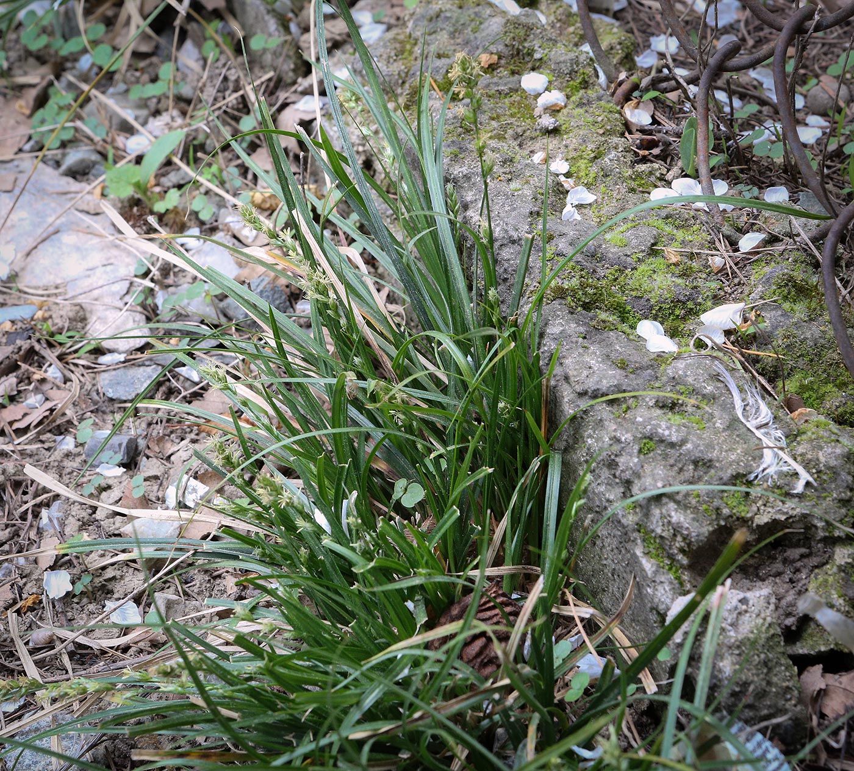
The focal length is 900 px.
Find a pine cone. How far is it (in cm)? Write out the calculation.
Pixel: (482, 640)
Endpoints: (465, 662), (501, 583)
Apparent size = sqrt((501 - 465)^2 + (662 - 583)^2) = 87 px
Physical size ≈ 3.6 cm
Depth = focal length * physical size / apparent size = 900 * 3.6 / 87 = 37.2 cm
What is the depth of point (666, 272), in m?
0.440
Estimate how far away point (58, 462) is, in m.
0.541
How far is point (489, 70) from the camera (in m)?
0.558
